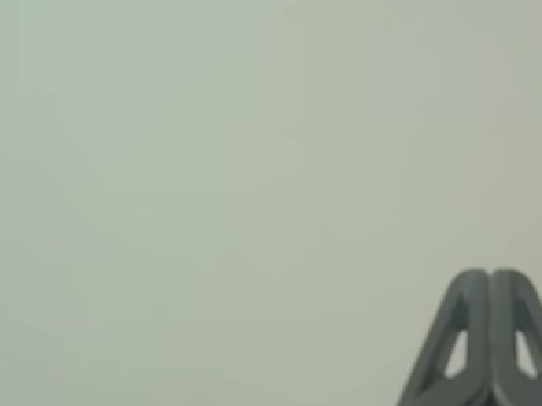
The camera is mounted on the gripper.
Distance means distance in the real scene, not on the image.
<question>Let me check the distance from the point at column 232, row 199 to the point at column 528, row 39.</question>
<answer>Looks like 35.3 cm.</answer>
<question>Let me know whether the point at column 408, row 325 is farther from the camera than 200 cm. True or false?</question>
<answer>false</answer>
<question>how far away is the point at column 218, row 48 from the camera in this shot</question>
<answer>69.9 cm.</answer>
<question>Which is farther out, the point at column 232, row 199 or the point at column 528, row 39?</question>
<answer>The point at column 232, row 199, I'd say.</answer>
<question>Need depth of the point at column 235, row 93 from the camera.</question>
<answer>The depth is 71.6 cm.</answer>
<question>is the point at column 118, row 8 further away than 30 cm from cam
True or false?</question>
<answer>true</answer>
<question>The point at column 286, row 150 — depth?</question>
<answer>Somewhere near 72.9 cm.</answer>
<question>distance the point at column 218, row 48 and the point at column 408, row 325</question>
<answer>Looks like 36.9 cm.</answer>
